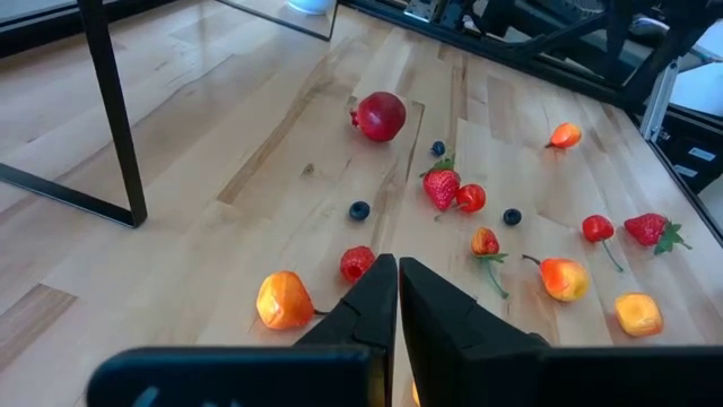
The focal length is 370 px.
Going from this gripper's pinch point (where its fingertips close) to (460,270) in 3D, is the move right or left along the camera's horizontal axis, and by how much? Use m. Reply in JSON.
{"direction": "right", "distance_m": 0.064}

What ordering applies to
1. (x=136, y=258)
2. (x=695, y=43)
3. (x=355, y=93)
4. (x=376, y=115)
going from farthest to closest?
(x=695, y=43)
(x=355, y=93)
(x=376, y=115)
(x=136, y=258)

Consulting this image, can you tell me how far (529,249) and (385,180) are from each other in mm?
141

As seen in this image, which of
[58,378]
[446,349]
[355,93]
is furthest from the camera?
[355,93]

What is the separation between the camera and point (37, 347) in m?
0.18

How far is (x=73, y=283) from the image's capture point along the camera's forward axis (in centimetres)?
20.2

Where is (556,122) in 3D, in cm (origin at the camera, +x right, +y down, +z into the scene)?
(27.3, -12.0, 51.9)

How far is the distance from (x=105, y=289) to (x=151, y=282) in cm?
2.3

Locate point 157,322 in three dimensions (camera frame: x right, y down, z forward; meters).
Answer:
(-0.114, 0.063, 0.199)

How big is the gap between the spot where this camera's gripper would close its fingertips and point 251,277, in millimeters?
151

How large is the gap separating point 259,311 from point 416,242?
0.449ft

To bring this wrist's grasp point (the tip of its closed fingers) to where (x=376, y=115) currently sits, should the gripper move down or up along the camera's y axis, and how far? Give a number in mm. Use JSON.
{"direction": "up", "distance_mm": 107}

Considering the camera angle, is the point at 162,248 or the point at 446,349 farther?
the point at 162,248

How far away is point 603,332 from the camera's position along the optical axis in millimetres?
277

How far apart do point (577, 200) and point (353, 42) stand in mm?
361

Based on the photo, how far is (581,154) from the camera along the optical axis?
0.47 meters

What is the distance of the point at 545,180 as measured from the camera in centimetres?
41.0

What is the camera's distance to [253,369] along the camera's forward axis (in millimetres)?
35

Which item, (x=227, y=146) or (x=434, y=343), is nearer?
(x=434, y=343)

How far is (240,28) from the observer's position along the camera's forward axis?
468mm

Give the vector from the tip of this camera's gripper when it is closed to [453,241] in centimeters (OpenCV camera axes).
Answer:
(6.4, 0.9, 19.5)

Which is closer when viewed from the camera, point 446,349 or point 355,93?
point 446,349

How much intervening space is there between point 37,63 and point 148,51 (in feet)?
0.31

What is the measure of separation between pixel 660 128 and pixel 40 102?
827 millimetres

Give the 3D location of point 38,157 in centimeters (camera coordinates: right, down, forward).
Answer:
(-23.2, -3.5, 25.7)

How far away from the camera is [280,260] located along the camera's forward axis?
0.25 meters

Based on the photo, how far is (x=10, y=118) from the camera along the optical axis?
0.27m
